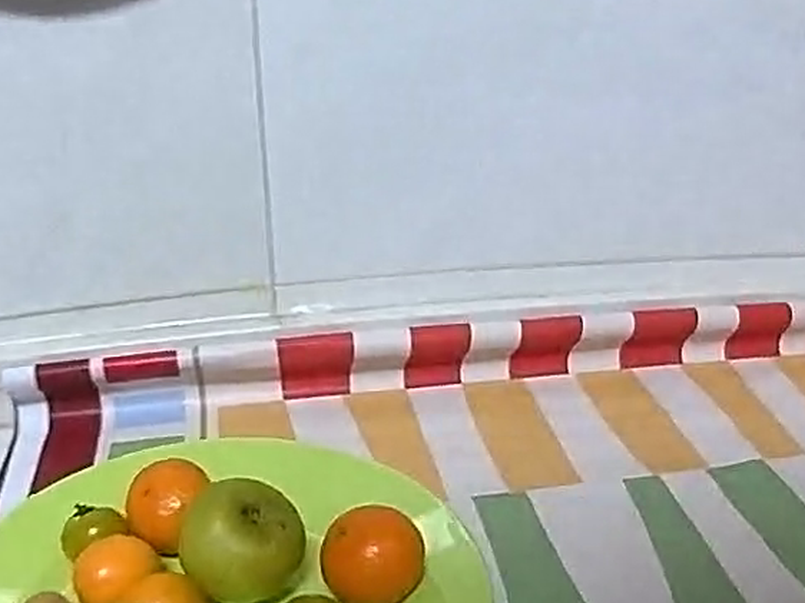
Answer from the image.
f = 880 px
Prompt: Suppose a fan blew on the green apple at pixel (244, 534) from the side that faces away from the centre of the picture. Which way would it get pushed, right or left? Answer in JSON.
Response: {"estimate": "right"}

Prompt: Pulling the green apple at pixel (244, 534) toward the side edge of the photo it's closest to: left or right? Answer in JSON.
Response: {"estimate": "left"}

